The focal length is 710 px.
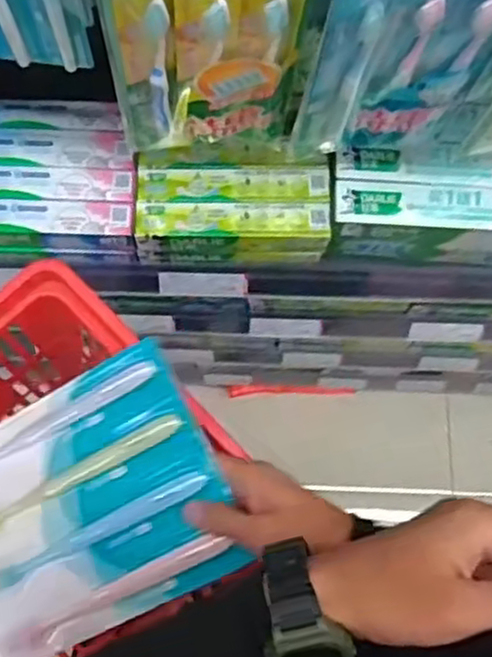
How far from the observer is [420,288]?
2.781ft

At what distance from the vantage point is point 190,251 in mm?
692

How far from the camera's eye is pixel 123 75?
0.49 meters

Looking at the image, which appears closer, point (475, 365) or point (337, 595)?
point (337, 595)

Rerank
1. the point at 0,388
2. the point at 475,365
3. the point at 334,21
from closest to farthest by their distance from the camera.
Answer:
1. the point at 334,21
2. the point at 0,388
3. the point at 475,365

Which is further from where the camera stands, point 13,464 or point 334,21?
point 13,464

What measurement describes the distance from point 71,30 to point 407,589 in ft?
1.44

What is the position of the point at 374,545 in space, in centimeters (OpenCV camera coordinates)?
(6.2, 10.6, 36.5)

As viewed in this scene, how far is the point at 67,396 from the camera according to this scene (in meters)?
0.52

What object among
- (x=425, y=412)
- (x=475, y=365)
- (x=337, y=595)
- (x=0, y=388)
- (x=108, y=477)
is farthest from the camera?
(x=425, y=412)

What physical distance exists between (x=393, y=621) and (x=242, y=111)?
37.4 cm

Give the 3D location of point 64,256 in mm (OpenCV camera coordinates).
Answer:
(-185, -73, 713)

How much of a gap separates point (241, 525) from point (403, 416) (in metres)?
1.19

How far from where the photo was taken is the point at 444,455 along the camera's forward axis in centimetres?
155.3

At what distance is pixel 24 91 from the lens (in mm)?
817

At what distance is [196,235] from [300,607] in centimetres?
38.9

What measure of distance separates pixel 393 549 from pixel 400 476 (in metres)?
1.30

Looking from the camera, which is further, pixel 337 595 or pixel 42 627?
pixel 42 627

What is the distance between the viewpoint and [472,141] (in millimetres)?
578

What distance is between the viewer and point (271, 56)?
47.6cm

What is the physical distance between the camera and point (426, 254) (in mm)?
719

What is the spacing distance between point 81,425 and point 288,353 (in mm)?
687

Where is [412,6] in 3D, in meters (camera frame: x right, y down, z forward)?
(0.104, -0.201, 0.439)
